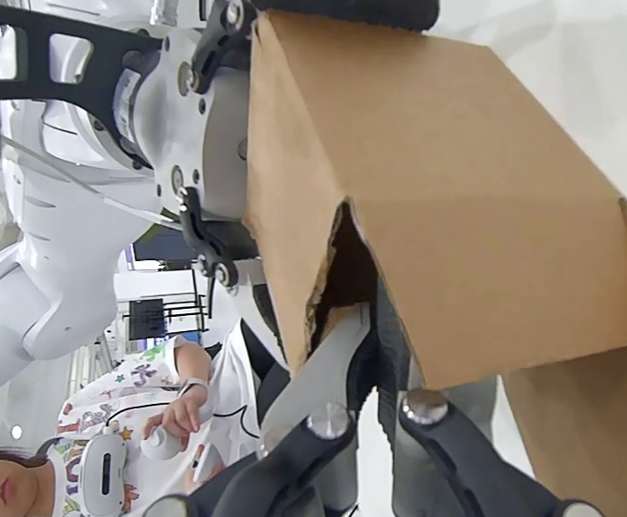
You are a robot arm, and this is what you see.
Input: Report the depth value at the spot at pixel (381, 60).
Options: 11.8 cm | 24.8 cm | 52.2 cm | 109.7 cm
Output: 11.8 cm
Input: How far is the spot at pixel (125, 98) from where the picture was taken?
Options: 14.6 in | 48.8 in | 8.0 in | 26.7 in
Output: 8.0 in
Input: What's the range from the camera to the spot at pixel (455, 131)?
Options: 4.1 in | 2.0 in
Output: 4.1 in
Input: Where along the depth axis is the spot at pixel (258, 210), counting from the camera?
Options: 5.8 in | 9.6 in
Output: 5.8 in
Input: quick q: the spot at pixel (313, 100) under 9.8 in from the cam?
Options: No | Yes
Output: Yes
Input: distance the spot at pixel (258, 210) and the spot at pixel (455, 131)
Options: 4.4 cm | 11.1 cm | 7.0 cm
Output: 7.0 cm
